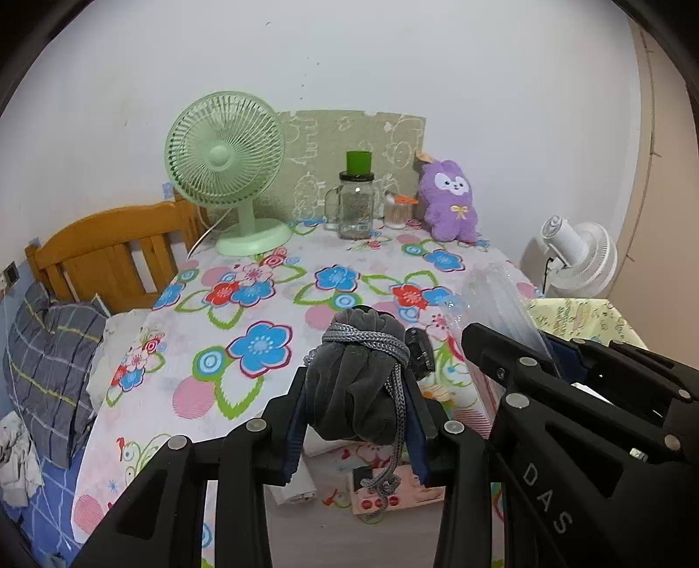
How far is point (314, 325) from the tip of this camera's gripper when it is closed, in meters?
0.22

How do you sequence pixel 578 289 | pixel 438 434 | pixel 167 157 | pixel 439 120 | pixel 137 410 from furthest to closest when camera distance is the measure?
pixel 578 289 → pixel 439 120 → pixel 167 157 → pixel 137 410 → pixel 438 434

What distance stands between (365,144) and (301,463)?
0.64 meters

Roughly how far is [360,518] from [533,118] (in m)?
0.96

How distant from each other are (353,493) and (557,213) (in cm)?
102.5

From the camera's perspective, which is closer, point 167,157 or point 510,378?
point 510,378

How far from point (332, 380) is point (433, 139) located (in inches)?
26.81

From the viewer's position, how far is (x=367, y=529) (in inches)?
6.20

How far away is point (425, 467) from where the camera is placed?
0.06 m

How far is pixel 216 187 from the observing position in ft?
1.25

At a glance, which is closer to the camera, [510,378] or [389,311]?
[510,378]

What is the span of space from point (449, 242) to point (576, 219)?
69.0 cm

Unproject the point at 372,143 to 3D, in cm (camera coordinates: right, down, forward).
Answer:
(4.9, -39.1, 56.6)

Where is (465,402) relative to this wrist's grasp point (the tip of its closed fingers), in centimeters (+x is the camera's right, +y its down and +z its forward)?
(12.0, 6.8, 12.5)

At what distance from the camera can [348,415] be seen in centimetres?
9.4

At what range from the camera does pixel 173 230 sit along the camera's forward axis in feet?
1.89

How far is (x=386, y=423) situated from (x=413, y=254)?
46.1 centimetres

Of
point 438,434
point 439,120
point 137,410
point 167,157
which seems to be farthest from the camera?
point 439,120

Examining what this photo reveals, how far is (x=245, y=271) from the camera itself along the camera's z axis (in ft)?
1.50

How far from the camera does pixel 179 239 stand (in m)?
0.62

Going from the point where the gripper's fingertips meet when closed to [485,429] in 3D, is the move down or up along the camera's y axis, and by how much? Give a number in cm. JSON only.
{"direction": "down", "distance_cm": 8.9}

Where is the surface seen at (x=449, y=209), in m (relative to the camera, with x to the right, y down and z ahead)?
(0.217, -0.217, 0.550)

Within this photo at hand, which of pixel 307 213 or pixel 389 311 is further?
pixel 307 213

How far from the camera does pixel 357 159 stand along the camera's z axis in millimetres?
472

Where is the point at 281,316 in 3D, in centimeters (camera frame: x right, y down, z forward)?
(-9.7, 1.5, 36.0)

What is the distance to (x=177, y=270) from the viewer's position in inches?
26.49

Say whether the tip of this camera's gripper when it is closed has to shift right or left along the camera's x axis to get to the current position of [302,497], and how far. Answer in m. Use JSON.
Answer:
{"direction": "left", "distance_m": 0.039}
